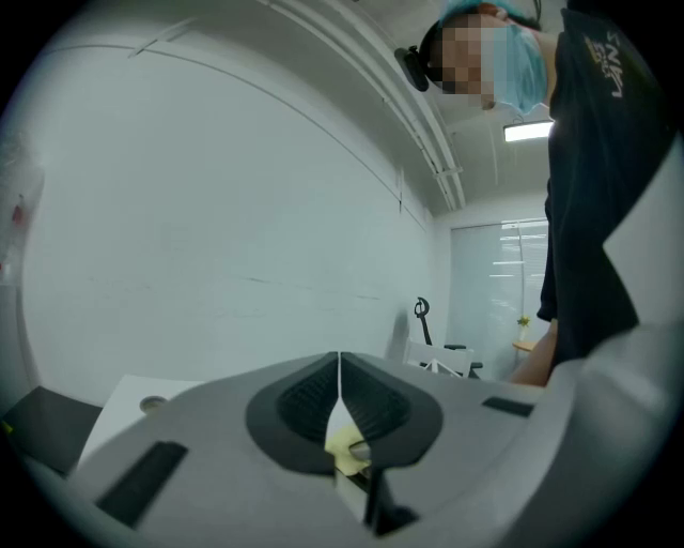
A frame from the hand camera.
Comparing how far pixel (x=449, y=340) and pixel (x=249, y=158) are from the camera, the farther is pixel (x=449, y=340).
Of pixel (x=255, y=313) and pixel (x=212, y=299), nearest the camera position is pixel (x=212, y=299).
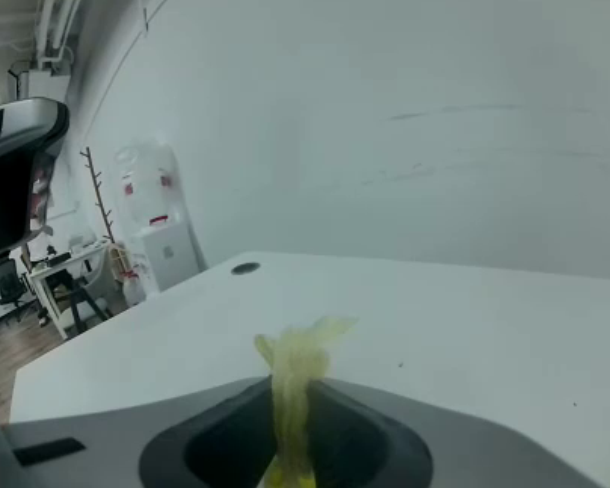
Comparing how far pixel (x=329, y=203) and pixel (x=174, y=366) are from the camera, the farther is pixel (x=329, y=203).
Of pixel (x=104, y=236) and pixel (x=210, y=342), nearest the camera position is pixel (x=210, y=342).
